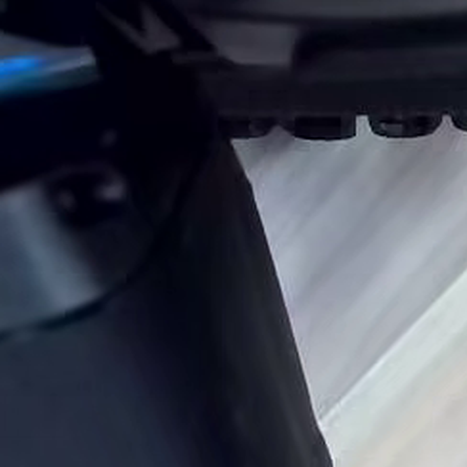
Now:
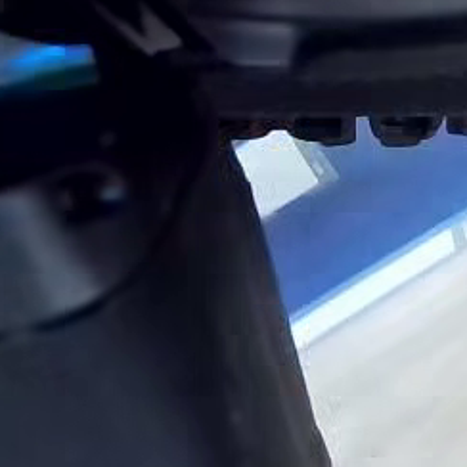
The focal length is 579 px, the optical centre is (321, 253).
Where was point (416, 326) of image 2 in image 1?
out of view
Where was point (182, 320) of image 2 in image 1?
on the gripper
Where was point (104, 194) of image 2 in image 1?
on the gripper
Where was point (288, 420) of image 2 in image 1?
on the gripper
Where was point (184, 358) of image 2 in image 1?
on the gripper
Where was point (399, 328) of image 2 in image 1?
out of view
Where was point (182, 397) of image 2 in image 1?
on the gripper
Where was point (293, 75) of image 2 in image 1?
on the gripper
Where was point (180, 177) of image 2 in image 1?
on the gripper
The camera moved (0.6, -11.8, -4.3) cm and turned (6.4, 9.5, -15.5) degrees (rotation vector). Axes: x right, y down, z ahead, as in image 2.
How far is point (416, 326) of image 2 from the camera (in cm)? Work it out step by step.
Match in image 1: out of view, so can't triangulate
Depth by eye ≈ 25.5 cm
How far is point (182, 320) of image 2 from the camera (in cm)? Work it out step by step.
Match in image 1: it moves with the camera, so can't triangulate
Depth by eye ≈ 5.1 cm
